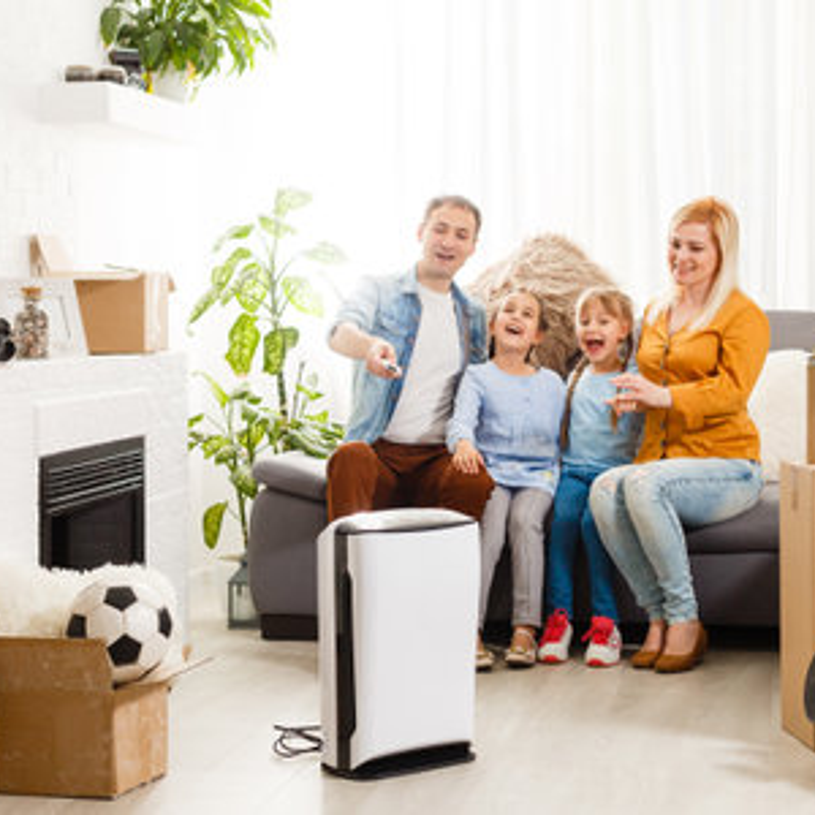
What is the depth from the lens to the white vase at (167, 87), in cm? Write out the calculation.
Edge pixels: (150, 87), (189, 87)
Physical size parallel to the image plane ~ 10.9 cm
Apparent size = 189 - 150 = 39 px
Focal length ~ 1490 px
Depth = focal length * physical size / apparent size = 1490 * 10.9 / 39 = 416.4 cm
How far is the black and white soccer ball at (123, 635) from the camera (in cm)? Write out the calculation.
Edge pixels: (65, 631), (175, 631)
Physical size parallel to the image plane ~ 19.4 cm
Apparent size = 175 - 65 = 110 px
Depth = focal length * physical size / apparent size = 1490 * 19.4 / 110 = 262.8 cm
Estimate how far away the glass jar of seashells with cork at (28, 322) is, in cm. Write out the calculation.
Edge pixels: (31, 285), (30, 359)
Physical size parallel to the image plane ~ 16.4 cm
Apparent size = sqrt((31 - 30)**2 + (359 - 285)**2) = 74 px
Depth = focal length * physical size / apparent size = 1490 * 16.4 / 74 = 330.2 cm
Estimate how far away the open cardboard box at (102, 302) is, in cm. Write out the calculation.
Edge pixels: (31, 272), (169, 315)
Physical size parallel to the image plane ~ 34.7 cm
Apparent size = sqrt((169 - 31)**2 + (315 - 272)**2) = 145 px
Depth = focal length * physical size / apparent size = 1490 * 34.7 / 145 = 356.6 cm
